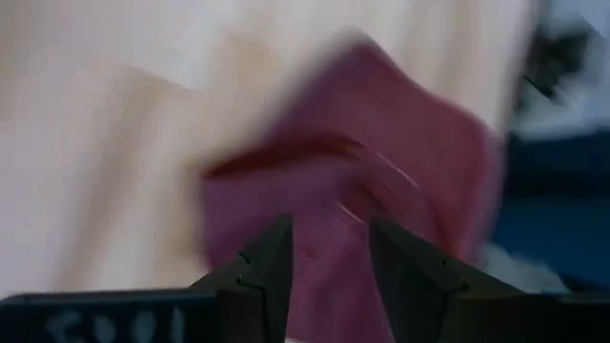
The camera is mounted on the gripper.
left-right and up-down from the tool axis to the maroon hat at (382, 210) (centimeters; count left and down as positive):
(-4.8, 5.4)
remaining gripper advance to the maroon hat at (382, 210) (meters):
0.122
